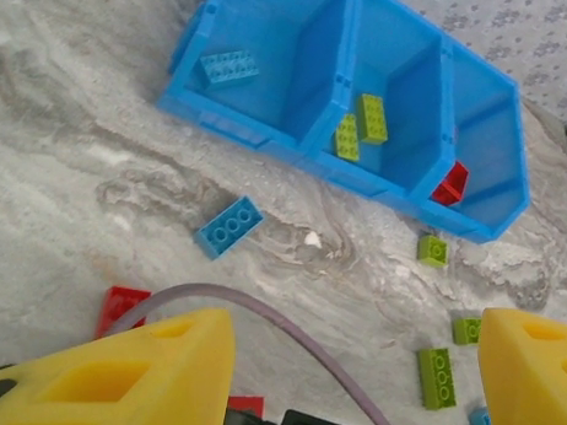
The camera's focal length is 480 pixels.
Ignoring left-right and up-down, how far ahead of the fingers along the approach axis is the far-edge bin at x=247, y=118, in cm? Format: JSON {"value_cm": 37.5}
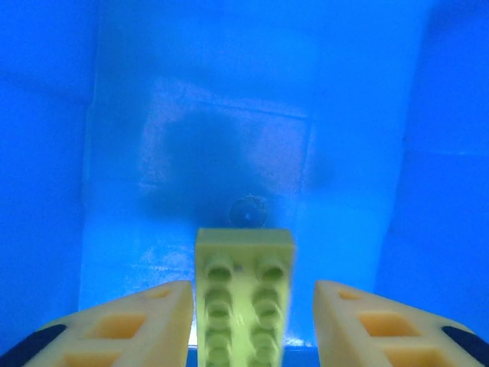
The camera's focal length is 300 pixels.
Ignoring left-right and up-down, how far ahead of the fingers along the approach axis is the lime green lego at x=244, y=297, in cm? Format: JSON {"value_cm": 0.9}
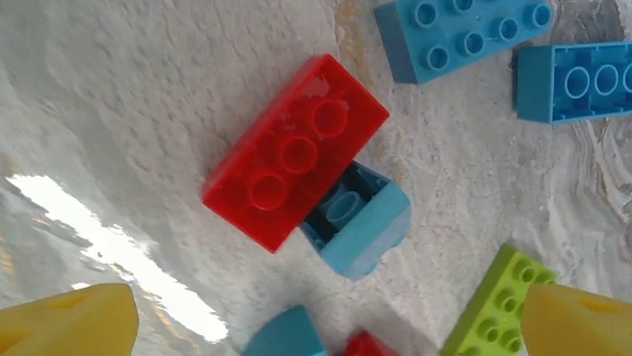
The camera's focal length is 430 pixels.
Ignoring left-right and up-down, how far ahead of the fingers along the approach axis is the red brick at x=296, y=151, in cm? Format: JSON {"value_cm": 6.2}
